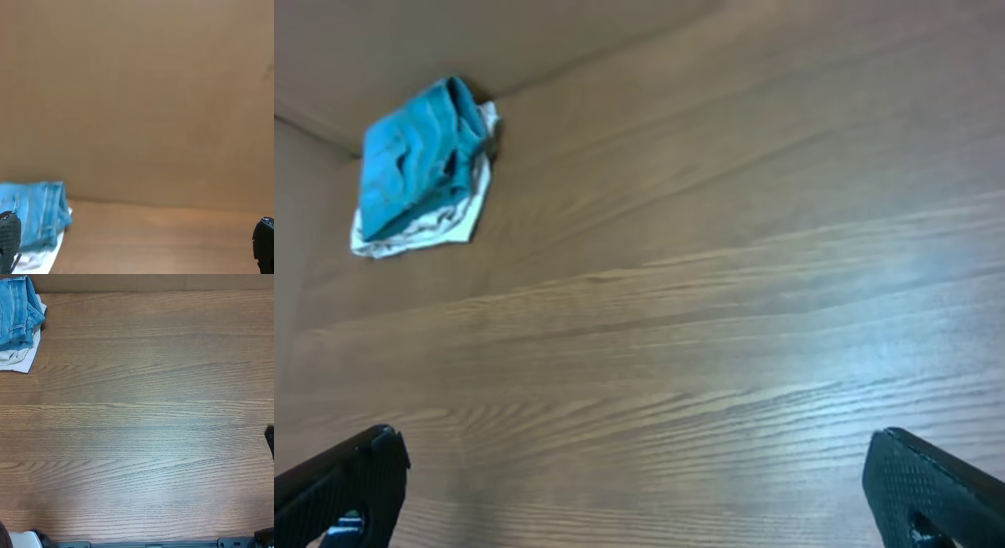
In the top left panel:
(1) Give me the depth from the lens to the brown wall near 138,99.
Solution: 661 mm
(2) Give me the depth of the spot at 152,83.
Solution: 639 mm
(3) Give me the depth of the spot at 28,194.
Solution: 735 mm
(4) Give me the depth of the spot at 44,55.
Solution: 578 mm
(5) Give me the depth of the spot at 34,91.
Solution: 628 mm
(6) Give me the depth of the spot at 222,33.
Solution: 576 mm
